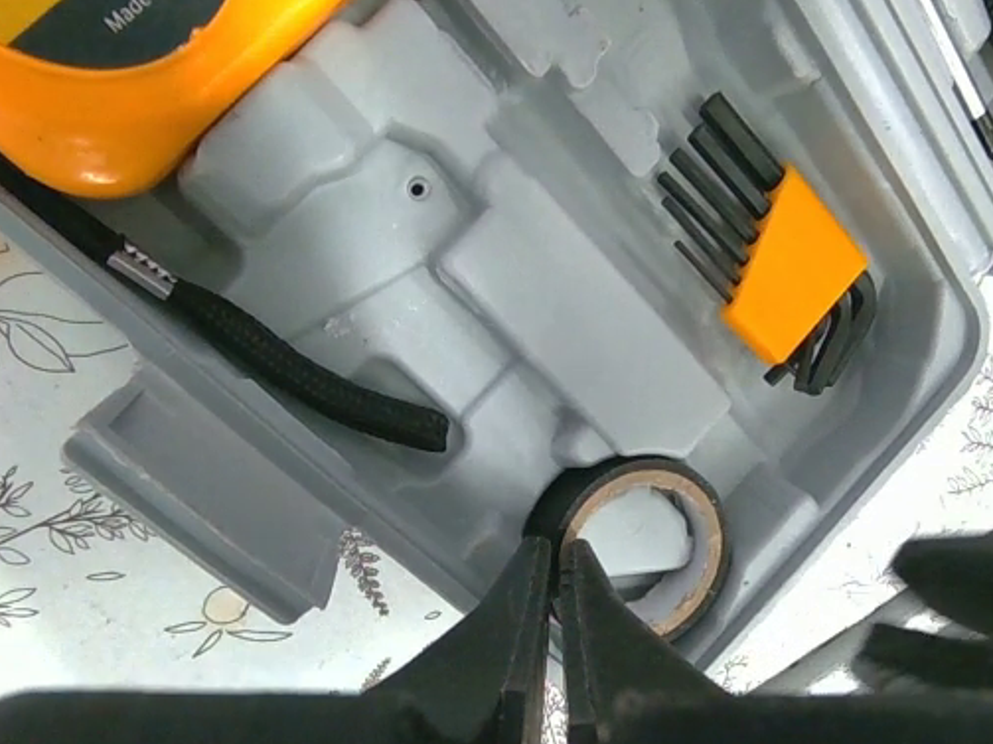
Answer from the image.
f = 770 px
**Question:** The tape roll @ [682, 596], left or right of the fingertips, and how much? No need to be exact.
**Answer:** Right by 3 centimetres

**Question:** Identify whether the tape measure @ [95, 79] is left or right of the gripper in the image.
**Answer:** Left

**Question:** How far ahead, along the approach direction, is the tape measure @ [95, 79] from the gripper fingers? No need to be exact.
**Answer:** Around 2 centimetres

